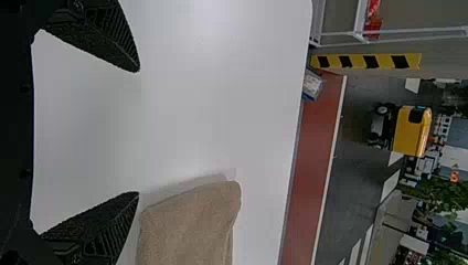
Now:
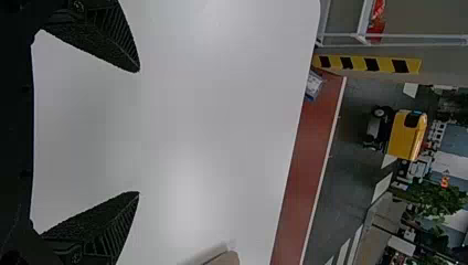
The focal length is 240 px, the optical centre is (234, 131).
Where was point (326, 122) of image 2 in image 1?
[328, 122]
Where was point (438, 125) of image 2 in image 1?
[443, 119]
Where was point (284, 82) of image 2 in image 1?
[279, 83]
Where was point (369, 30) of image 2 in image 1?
[366, 27]
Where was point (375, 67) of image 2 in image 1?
[375, 64]
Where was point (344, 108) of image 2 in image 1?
[346, 107]
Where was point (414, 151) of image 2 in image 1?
[420, 147]
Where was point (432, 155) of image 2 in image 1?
[439, 150]
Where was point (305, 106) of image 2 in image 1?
[305, 107]
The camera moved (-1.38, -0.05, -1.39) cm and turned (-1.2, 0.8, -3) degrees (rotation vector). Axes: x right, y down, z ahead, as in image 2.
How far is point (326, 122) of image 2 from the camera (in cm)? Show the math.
In image 1: (328, 122)
Lens distortion: small
With the camera's turn undone = (328, 122) rotated by (1.2, -0.8, 3) degrees = (325, 122)
Parallax in x = 325 - 326 = -1 px, too small to triangulate
Depth ≈ 269.7 cm
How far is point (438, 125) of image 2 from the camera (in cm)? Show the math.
In image 1: (443, 119)
Lens distortion: small
With the camera's turn undone = (443, 119) rotated by (1.2, -0.8, 3) degrees = (438, 125)
Parallax in x = 438 - 438 = 0 px, too small to triangulate
Depth ≈ 1105.9 cm
